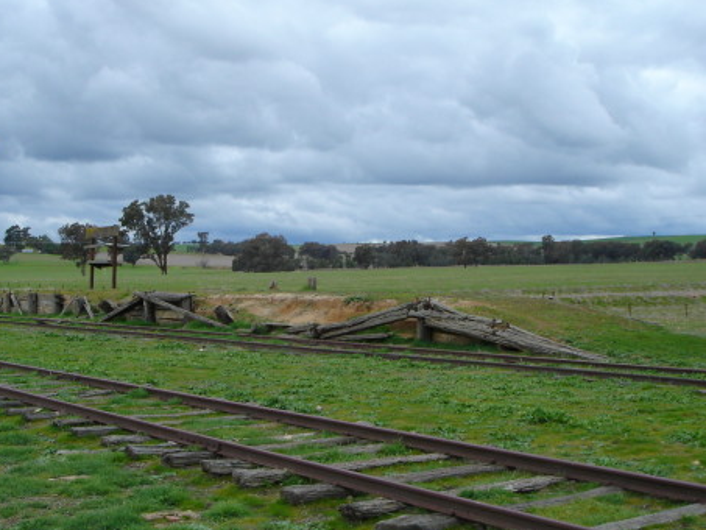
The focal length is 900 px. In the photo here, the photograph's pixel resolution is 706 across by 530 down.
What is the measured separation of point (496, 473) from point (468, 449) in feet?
2.05

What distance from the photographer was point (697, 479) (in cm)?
874

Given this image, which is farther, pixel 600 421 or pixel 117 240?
pixel 117 240

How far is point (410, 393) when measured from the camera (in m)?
15.1

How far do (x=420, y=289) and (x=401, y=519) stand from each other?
44.7 metres

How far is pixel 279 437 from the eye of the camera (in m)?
10.7

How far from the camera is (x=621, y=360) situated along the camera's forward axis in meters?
21.6

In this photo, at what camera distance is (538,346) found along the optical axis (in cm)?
2237

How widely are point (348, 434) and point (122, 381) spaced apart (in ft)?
22.0

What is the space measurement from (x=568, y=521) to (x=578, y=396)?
8.16 metres

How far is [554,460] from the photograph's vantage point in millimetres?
8721

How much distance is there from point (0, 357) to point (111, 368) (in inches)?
157

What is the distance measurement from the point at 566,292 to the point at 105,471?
48018mm

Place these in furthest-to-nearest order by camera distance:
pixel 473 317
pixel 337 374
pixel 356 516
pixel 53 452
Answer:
1. pixel 473 317
2. pixel 337 374
3. pixel 53 452
4. pixel 356 516

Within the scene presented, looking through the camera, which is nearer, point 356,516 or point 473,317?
point 356,516

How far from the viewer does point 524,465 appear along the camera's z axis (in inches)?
350

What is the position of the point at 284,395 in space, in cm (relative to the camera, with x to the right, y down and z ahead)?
(-113, 216, 1470)

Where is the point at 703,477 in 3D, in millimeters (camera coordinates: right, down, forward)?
(3358, 2052, 8841)

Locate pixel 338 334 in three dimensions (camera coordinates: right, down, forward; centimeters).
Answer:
(-43, 209, 2682)

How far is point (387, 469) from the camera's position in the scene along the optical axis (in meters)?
8.89

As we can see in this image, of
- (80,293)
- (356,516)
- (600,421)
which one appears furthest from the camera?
(80,293)

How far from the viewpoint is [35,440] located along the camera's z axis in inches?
423

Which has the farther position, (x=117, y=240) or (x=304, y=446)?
(x=117, y=240)
